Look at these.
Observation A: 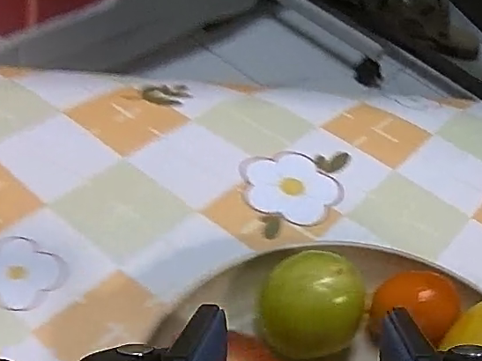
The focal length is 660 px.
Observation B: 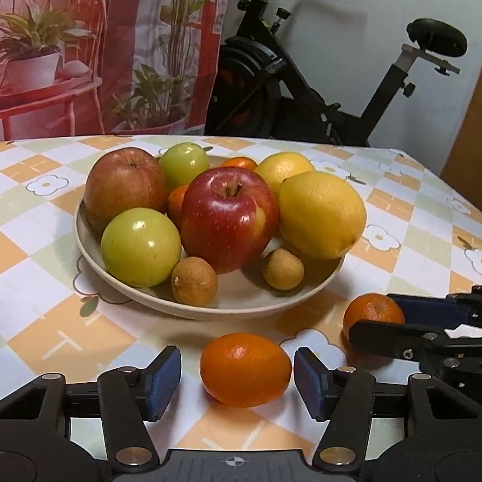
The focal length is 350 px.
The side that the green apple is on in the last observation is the left.
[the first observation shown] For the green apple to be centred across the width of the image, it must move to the left.
